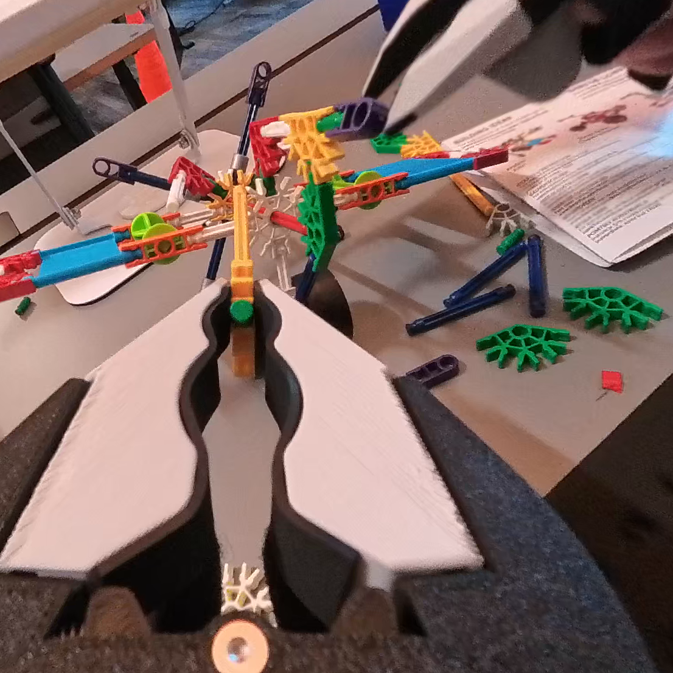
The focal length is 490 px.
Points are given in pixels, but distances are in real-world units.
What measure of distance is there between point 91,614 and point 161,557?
12mm

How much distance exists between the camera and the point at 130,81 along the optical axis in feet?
6.002

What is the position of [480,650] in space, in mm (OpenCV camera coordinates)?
(15, 35, 59)

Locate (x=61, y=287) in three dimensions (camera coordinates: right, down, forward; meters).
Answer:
(-0.233, -0.041, 0.373)

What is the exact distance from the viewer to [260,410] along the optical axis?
0.252m

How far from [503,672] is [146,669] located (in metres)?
0.038

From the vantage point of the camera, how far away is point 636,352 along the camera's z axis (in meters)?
0.231

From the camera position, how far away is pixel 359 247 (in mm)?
321

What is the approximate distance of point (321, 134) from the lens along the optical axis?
0.620ft

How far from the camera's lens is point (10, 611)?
52 mm

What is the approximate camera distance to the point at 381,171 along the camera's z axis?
0.875 feet

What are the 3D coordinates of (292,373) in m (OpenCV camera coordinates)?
(-0.011, 0.007, 0.097)

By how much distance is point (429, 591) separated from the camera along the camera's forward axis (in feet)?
0.209

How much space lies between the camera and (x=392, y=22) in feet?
1.799
